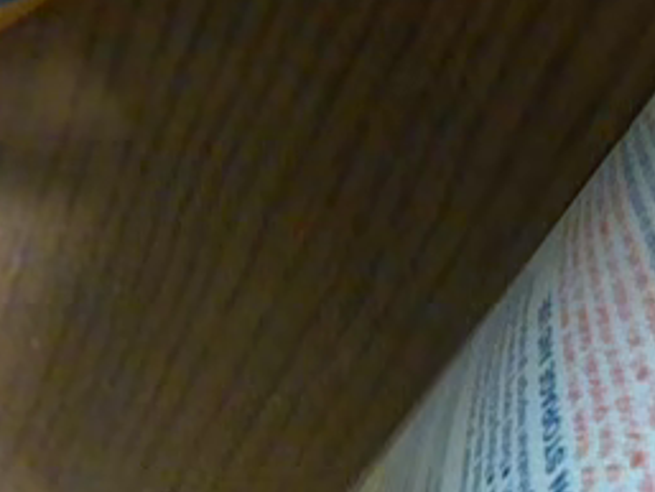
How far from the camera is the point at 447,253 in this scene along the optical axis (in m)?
0.121

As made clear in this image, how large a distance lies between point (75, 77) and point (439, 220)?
0.175ft

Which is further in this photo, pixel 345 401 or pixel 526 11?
pixel 345 401

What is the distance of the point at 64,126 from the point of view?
0.122m

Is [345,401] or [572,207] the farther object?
[345,401]

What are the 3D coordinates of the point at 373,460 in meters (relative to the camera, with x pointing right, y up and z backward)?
(0.008, -0.036, -0.137)

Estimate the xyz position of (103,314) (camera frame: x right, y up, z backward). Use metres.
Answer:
(-0.034, -0.011, -0.133)

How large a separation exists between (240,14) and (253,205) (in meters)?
0.027

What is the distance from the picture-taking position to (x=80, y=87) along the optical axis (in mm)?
120

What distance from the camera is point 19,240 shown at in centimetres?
13.0

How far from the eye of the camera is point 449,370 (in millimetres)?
126

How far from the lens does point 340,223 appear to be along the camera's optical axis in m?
0.121

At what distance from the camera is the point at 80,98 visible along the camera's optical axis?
120 millimetres

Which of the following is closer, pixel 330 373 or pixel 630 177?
pixel 630 177

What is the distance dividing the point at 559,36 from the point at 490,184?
22 mm

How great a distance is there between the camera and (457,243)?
0.393ft

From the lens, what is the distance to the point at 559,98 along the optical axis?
0.109 m

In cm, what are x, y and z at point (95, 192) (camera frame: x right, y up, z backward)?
(-3.2, 0.8, -12.5)

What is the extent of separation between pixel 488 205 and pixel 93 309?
0.062 metres

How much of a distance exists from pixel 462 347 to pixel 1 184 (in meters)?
0.071
